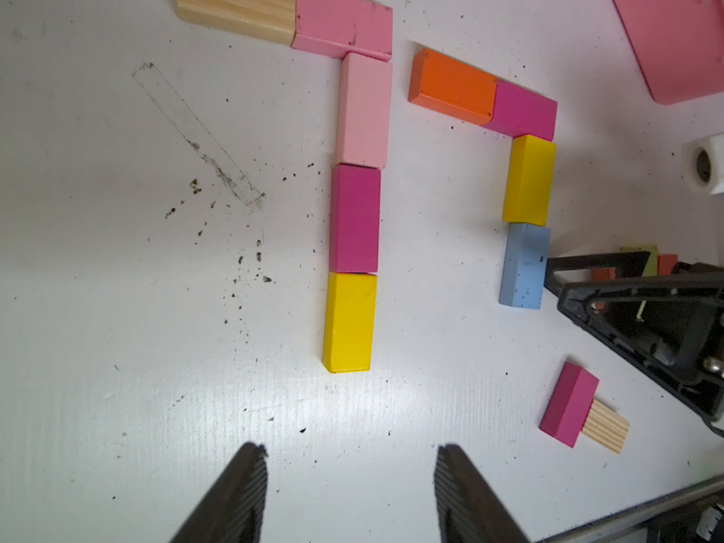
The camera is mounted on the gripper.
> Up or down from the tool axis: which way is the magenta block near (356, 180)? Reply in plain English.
In the gripper's frame, pointing straight at the magenta block near (356, 180) requires the gripper to move up.
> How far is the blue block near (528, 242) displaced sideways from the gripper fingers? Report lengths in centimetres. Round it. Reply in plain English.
Taken left-right from the claw, the blue block near (528, 242) is located 13 cm right.
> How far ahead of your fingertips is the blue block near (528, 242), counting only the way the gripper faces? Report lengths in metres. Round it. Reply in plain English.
Looking down the gripper's axis, the fingertips are behind the blue block near (528, 242) by 0.18 m.
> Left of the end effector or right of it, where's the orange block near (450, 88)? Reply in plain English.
Aligning the TCP with the orange block near (450, 88) requires a shift to the right.
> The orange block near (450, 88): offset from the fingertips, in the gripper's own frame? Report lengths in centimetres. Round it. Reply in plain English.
Measured from the fingertips in the gripper's own frame, the orange block near (450, 88) lies 7 cm right, 8 cm up and 19 cm forward.
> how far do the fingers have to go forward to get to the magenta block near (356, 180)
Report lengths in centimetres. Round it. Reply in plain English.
The remaining forward travel before the fingers are even with the magenta block near (356, 180) is 15 cm.
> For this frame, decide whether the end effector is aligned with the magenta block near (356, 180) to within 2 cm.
No
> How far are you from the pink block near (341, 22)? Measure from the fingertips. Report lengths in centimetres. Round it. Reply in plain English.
The gap between the jaw tips and the pink block near (341, 22) is about 21 cm.
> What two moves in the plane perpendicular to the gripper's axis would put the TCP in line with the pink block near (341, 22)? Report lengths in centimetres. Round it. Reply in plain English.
The alignment correction needed for the pink block near (341, 22) in the gripper's own frame is 1 cm left and 11 cm up.
